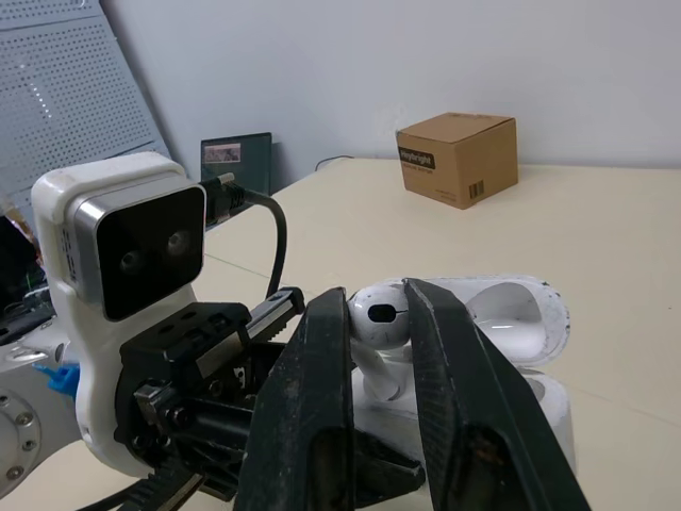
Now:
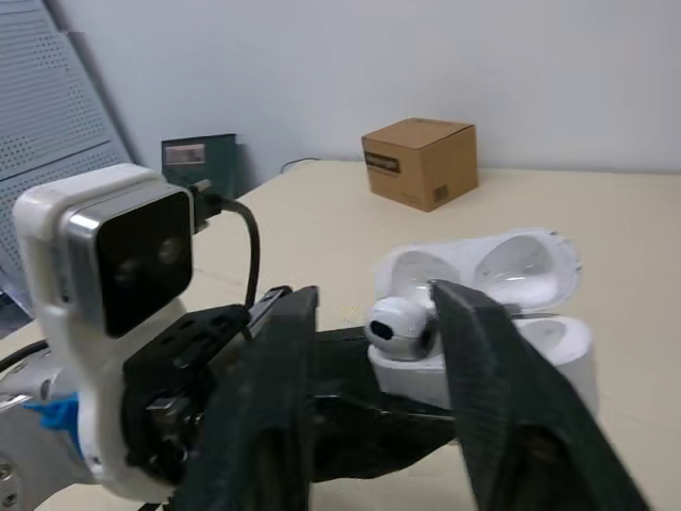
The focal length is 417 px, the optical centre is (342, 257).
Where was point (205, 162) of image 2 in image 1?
[241, 161]
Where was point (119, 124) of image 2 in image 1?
[162, 124]
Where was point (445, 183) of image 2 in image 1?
[482, 179]
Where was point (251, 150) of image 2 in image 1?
[286, 149]
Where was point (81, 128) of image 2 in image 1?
[127, 128]
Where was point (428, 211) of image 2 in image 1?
[463, 208]
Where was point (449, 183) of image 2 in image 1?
[486, 179]
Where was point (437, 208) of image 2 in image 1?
[473, 205]
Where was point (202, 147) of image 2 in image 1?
[239, 146]
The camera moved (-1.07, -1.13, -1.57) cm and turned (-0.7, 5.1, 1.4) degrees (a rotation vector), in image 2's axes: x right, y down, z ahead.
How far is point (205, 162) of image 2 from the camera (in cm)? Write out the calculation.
Same point in image 1: (241, 161)
Lens distortion: small
Without the rotation = (241, 161) rotated by (0.7, -5.1, -1.4) degrees = (198, 156)
Disparity in x = 198 − 205 = -7 px, too small to triangulate
Estimated depth ≈ 106.8 cm
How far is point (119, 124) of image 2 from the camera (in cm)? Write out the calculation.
Same point in image 1: (162, 124)
Lens distortion: small
Without the rotation = (162, 124) rotated by (0.7, -5.1, -1.4) degrees = (112, 117)
Disparity in x = 112 − 119 = -7 px, too small to triangulate
Estimated depth ≈ 124.4 cm
